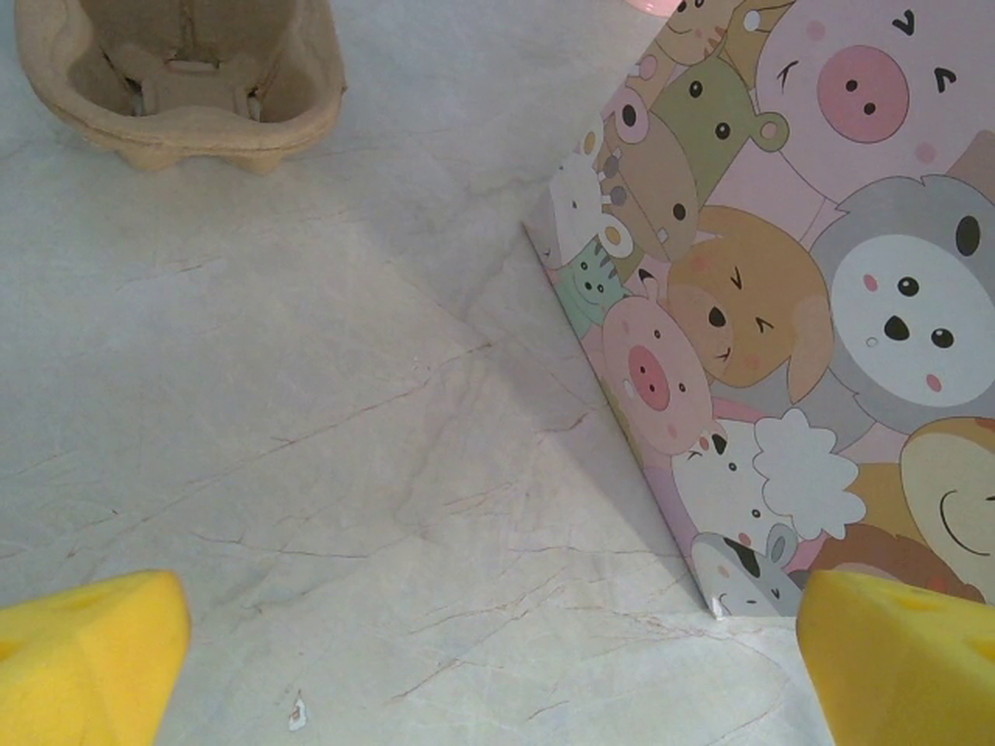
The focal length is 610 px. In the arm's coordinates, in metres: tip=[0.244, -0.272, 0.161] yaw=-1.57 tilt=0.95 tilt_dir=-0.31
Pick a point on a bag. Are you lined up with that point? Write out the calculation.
Bag: pixel (809, 311)
Where the gripper would land if it went straight down: (331, 635)
Offset right in the image ≈ 0.112 m
Offset up in the image ≈ 0.087 m
Image right, in the arm's axes = (cos(yaw), sin(yaw)) = (cos(-1.57), sin(-1.57)) = (0.001, -1.000)
Image up, in the arm's axes = (-sin(yaw), cos(yaw)) = (1.000, 0.001)
Move = offset right * image right + offset up * image up = 0.112 * (0.001, -1.000) + 0.087 * (1.000, 0.001) = (0.087, -0.112) m
Target = tip + move = (0.244, -0.272) + (0.087, -0.112) = (0.331, -0.384) m
Distance to move = sqrt(0.087^2 + (-0.112)^2) = 0.142 m
Lined up (within 0.02 m)? 0.142 >= 0.02, so no
